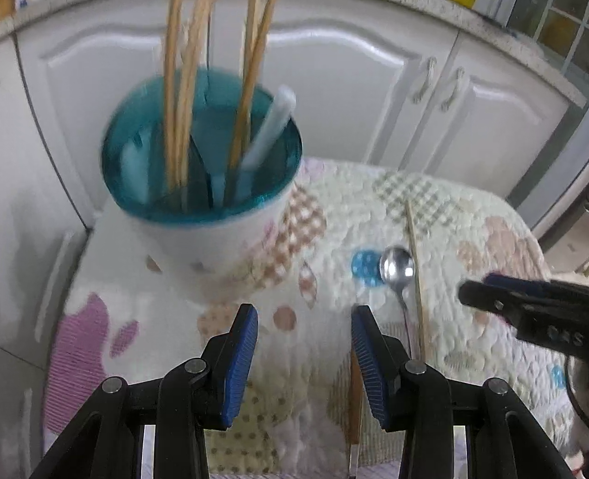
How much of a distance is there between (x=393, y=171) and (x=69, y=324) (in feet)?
1.328

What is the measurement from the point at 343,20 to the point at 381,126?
246 millimetres

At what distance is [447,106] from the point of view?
50.0 centimetres

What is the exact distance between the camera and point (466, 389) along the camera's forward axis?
0.066 m

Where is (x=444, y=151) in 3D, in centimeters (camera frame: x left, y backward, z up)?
(-36.3, -60.5, 21.8)

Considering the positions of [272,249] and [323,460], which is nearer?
[323,460]

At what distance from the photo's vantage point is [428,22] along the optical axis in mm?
355

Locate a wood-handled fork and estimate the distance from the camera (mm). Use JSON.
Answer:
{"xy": [350, 443], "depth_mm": 163}

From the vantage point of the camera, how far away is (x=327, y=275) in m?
0.250

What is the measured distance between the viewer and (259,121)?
0.612 ft

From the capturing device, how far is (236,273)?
0.179 meters

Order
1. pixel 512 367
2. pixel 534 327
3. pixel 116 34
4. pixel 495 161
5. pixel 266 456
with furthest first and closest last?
pixel 495 161 > pixel 116 34 > pixel 512 367 > pixel 266 456 > pixel 534 327

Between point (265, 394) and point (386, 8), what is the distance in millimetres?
551

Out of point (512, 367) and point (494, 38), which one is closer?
point (512, 367)

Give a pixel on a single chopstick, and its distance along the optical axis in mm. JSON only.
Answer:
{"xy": [415, 277], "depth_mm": 260}

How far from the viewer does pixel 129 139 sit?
155 mm

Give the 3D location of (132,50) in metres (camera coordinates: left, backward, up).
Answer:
(0.296, -0.371, 0.342)

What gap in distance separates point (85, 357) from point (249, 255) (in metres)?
0.165

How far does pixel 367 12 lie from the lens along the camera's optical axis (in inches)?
13.93

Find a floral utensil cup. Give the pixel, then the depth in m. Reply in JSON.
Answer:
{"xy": [208, 238], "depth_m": 0.136}

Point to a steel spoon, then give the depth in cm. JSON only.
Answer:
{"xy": [397, 264], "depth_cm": 24.6}
